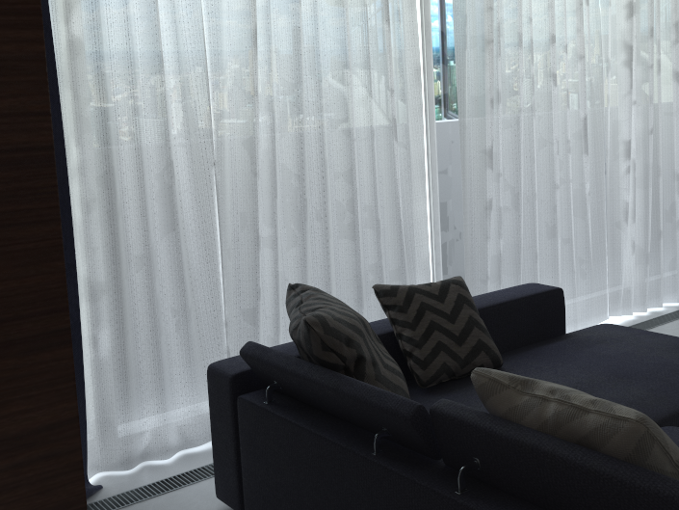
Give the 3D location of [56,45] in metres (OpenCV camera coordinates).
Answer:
(-0.98, -0.72, 2.90)

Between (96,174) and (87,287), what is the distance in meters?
0.42

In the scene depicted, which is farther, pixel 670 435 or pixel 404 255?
pixel 404 255

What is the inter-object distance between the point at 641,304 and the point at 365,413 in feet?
10.8

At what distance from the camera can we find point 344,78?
3614 millimetres

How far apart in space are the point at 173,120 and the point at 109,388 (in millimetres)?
1031

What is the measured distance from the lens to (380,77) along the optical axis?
12.4 feet

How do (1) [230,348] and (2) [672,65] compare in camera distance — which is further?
(2) [672,65]

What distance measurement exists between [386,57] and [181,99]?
1013 mm

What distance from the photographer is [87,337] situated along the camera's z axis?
124 inches

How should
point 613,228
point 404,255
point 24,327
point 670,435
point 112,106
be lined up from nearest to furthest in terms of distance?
point 24,327, point 670,435, point 112,106, point 404,255, point 613,228

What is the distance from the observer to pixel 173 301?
3.29 metres

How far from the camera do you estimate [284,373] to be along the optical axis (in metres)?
2.49

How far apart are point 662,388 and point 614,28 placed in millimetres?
2512

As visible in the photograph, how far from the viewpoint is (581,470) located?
1708 mm

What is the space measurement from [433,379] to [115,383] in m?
1.18

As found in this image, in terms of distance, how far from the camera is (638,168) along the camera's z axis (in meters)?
4.94

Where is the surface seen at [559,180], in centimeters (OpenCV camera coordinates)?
(115, -39, 443)

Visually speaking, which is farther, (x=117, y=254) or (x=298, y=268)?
(x=298, y=268)

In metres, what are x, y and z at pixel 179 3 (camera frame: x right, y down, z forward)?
(-0.61, -0.96, 3.18)

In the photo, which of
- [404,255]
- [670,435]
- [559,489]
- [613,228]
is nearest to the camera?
[559,489]

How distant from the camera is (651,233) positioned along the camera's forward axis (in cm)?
507

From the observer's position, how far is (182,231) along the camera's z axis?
3300 millimetres
